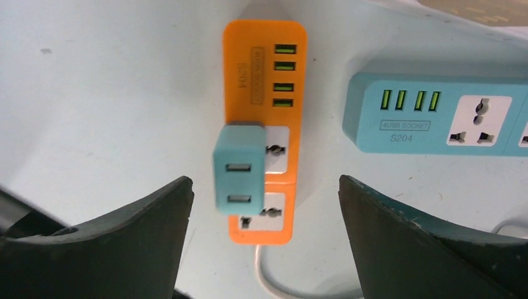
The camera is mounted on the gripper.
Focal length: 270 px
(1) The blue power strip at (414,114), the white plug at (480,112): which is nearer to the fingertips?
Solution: blue power strip
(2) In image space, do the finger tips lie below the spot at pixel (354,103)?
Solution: yes
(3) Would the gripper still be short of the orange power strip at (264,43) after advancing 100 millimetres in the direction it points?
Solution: no
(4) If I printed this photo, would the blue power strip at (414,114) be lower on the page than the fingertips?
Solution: no
